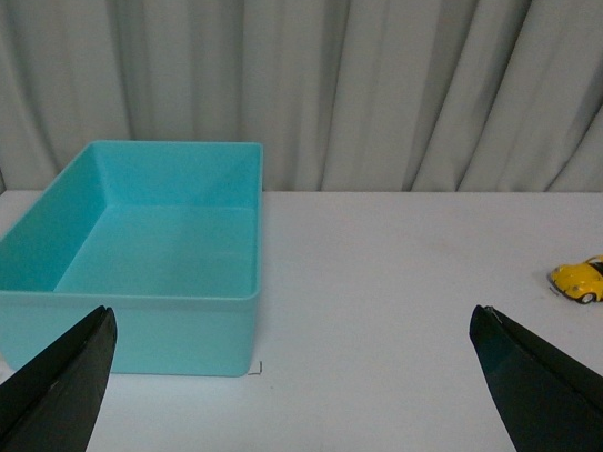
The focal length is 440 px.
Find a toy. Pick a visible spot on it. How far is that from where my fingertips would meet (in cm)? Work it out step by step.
Where the fingertips would meet: pixel (286, 309), depth ≈ 10.2 cm
Toy: pixel (579, 282), depth ≈ 47.5 cm
Ahead = object depth - fingertip depth = 47.5 - 10.2 = 37.3 cm
Right of the fingertips ≈ 35.1 cm
Down from the fingertips ≈ 5.0 cm
Straight-line distance = √(ahead² + right² + down²) = √(37.3² + 35.1² + 5.0²) = 51.5 cm
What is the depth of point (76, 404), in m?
0.08
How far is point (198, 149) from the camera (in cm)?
60.9
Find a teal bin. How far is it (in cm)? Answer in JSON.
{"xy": [144, 231], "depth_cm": 59.6}
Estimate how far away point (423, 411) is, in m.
0.37
